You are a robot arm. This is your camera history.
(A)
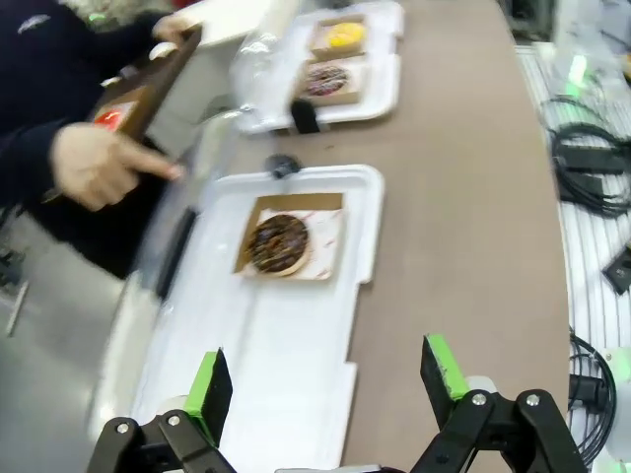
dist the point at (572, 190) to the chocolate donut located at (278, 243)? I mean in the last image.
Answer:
roughly 54.0 cm
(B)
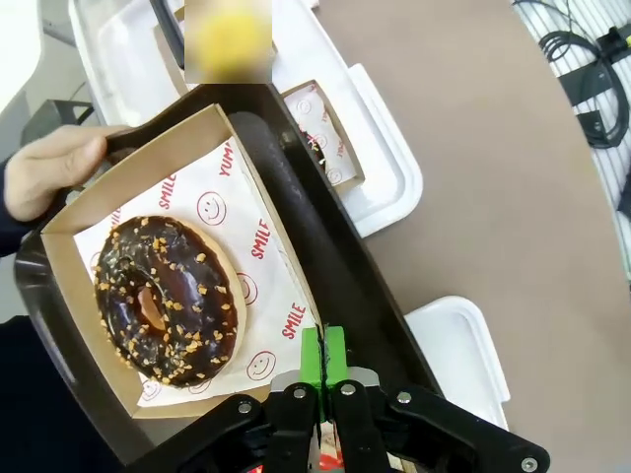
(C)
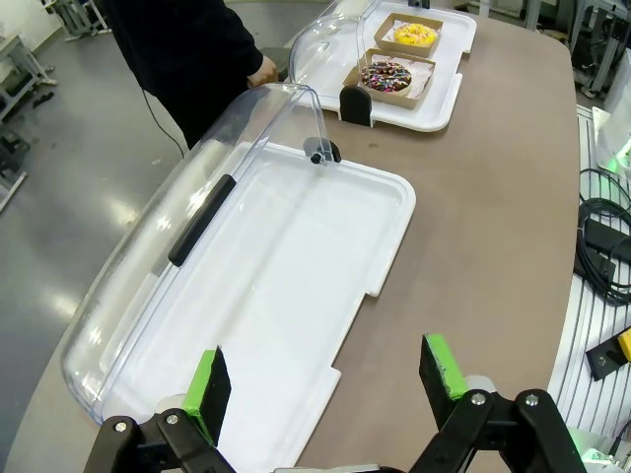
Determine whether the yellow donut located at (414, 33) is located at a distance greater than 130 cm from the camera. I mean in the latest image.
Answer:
nope
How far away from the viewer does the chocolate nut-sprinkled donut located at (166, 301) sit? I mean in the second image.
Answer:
roughly 15.1 cm
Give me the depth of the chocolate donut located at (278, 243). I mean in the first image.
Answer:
roughly 47.7 cm
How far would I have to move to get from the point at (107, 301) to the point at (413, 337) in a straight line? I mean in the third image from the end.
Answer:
roughly 205.3 cm
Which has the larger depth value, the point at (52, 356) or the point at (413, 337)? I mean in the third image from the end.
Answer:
the point at (52, 356)
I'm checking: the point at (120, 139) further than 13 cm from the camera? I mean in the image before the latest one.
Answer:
yep
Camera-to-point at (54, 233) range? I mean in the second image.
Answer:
roughly 17.4 cm
